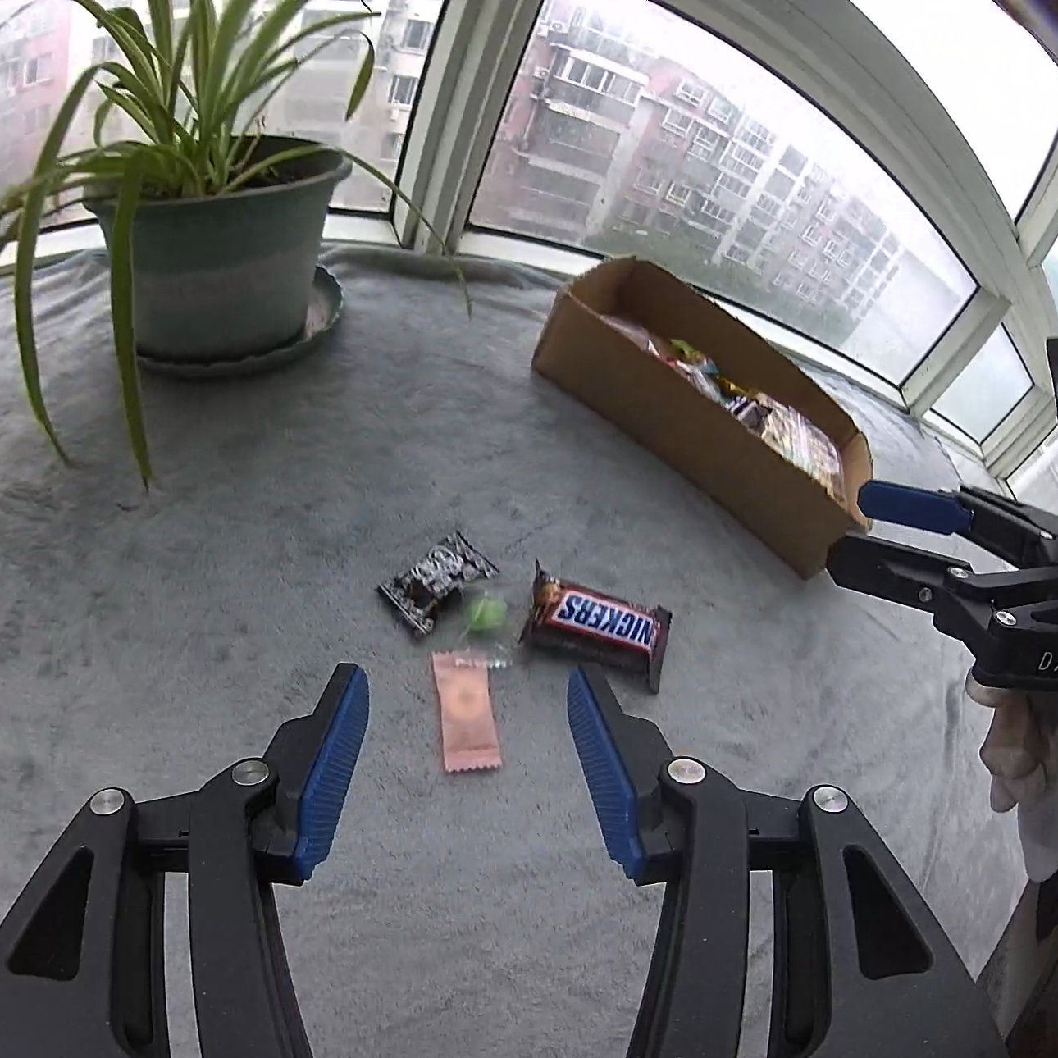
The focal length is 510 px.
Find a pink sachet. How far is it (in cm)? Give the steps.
Pixel: (464, 720)
Endpoints: (439, 714), (492, 708)
Span in pixels = √((492 − 439)² + (714 − 708)²) = 53 px
Actual span ≈ 2.1 cm
Depth = focal length × actual span / span in pixels = 510 × 2.1 / 53 = 20.2 cm
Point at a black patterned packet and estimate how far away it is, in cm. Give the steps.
Pixel: (437, 580)
Endpoints: (418, 560), (455, 602)
Span in pixels = √((455 − 418)² + (602 − 560)²) = 56 px
Actual span ≈ 2.4 cm
Depth = focal length × actual span / span in pixels = 510 × 2.4 / 56 = 21.9 cm
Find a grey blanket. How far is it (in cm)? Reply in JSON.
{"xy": [152, 658], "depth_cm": 16.7}
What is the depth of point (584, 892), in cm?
16.0
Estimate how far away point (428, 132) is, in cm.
28.4
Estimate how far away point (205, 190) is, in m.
0.185
